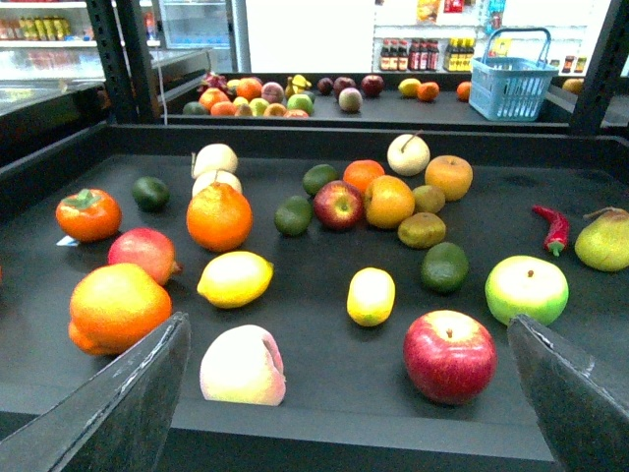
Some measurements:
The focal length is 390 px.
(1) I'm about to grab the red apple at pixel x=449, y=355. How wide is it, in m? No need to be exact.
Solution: roughly 0.08 meters
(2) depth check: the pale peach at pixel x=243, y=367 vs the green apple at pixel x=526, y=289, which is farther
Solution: the green apple
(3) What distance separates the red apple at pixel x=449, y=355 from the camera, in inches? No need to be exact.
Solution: roughly 13 inches
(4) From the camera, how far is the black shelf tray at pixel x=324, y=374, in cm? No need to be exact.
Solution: roughly 41 centimeters
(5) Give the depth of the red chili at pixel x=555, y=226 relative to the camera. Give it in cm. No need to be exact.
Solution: roughly 63 centimeters
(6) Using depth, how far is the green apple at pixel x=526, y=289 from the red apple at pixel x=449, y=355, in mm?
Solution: roughly 155 millimeters
